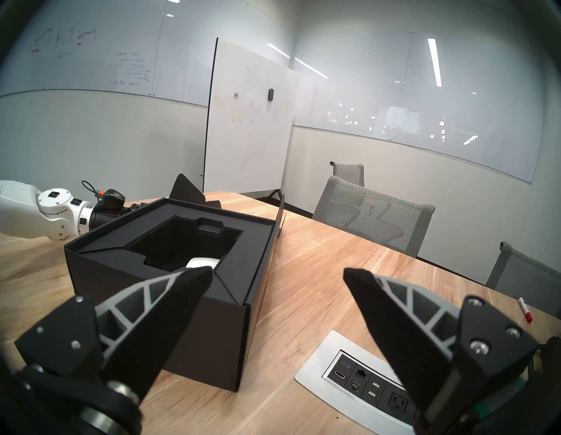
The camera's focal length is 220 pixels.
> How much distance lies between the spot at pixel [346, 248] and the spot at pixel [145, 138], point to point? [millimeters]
1901 mm
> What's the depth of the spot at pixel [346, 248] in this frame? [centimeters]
67.7 cm
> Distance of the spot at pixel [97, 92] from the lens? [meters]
1.327 m
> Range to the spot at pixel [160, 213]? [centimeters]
34.9 cm
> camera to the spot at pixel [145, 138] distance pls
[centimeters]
174.2 cm
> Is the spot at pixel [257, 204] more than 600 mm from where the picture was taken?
Yes
